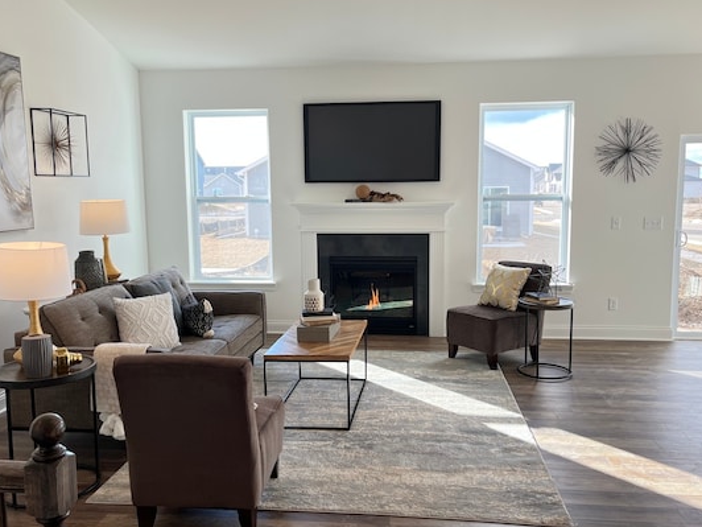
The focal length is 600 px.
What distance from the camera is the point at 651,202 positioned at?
18.8 feet

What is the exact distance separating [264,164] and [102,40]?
1.87 m

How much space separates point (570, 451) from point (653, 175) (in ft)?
11.2

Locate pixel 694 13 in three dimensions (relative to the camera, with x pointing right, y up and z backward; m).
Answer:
(2.74, 1.99, -4.78)

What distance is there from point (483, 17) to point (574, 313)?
9.68 ft

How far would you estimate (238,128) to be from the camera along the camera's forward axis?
6.24 m

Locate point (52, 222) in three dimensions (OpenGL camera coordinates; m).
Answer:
(-2.36, 0.32, -4.73)

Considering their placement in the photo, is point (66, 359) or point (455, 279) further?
point (455, 279)

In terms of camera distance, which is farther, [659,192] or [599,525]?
[659,192]

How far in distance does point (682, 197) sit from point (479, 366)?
2.72 m

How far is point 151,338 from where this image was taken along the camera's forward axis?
12.8 feet

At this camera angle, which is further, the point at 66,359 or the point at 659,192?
the point at 659,192

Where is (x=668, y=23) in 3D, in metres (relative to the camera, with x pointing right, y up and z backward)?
(2.62, 1.98, -4.94)

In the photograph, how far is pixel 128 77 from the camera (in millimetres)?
5951

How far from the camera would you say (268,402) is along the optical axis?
2.97 m

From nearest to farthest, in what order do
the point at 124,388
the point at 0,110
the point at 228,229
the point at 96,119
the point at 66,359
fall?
the point at 124,388
the point at 66,359
the point at 0,110
the point at 96,119
the point at 228,229

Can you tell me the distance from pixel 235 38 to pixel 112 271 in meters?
2.34

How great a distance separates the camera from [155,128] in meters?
6.22

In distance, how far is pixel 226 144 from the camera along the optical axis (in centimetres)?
628

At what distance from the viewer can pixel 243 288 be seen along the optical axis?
20.7ft

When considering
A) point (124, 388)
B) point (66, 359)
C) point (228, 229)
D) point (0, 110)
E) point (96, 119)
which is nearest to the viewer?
point (124, 388)

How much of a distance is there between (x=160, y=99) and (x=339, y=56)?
1941mm

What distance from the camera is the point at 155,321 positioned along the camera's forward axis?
3.97 metres
